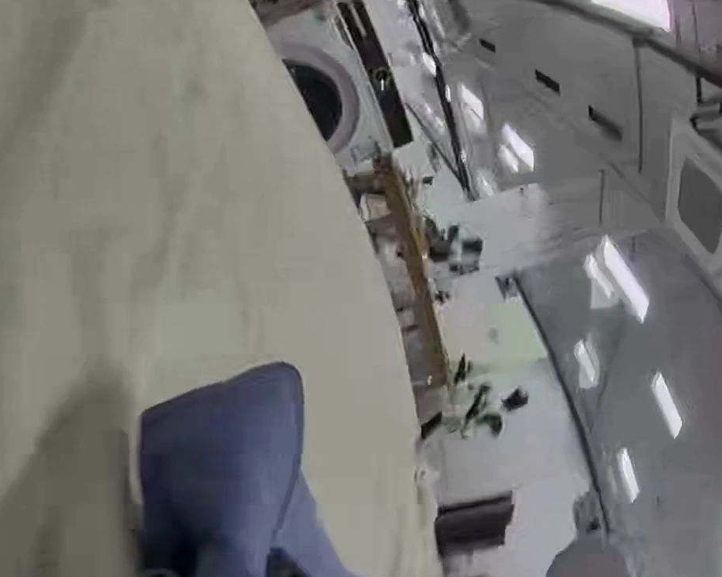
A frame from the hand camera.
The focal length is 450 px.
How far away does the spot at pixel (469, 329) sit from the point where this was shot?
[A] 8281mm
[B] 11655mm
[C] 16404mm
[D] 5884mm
D

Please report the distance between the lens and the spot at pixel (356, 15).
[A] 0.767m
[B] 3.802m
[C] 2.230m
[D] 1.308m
D

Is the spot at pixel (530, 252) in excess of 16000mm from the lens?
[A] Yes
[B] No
B

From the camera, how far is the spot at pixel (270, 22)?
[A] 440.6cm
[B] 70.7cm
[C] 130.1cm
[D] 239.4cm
C

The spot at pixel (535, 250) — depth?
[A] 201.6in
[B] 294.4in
B

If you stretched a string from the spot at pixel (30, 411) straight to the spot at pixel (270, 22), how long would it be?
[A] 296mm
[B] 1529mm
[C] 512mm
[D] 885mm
B

